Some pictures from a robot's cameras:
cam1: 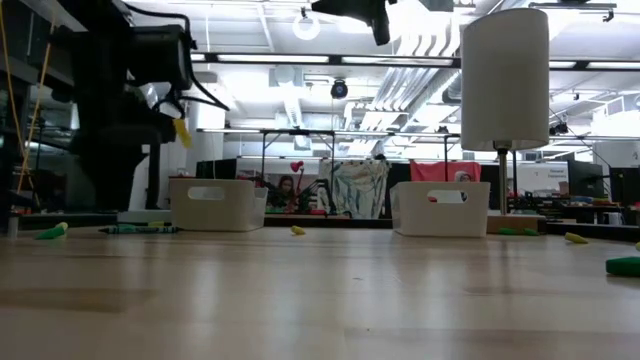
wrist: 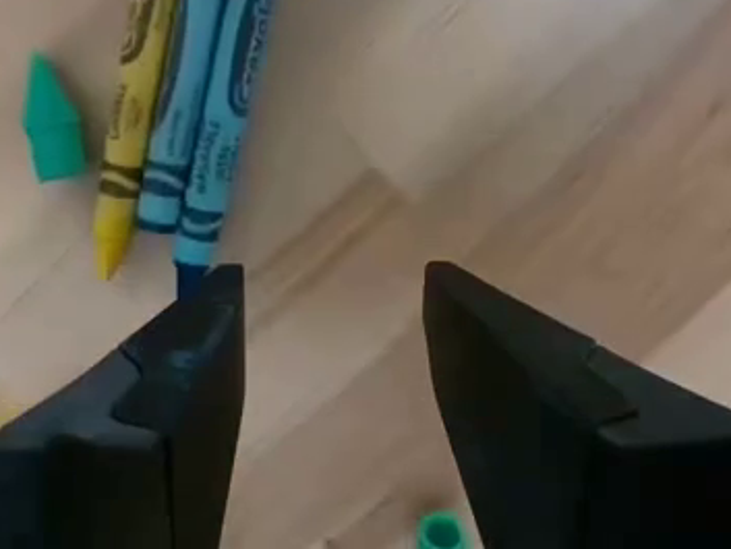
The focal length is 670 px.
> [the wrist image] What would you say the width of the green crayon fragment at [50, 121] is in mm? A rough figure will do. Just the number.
12
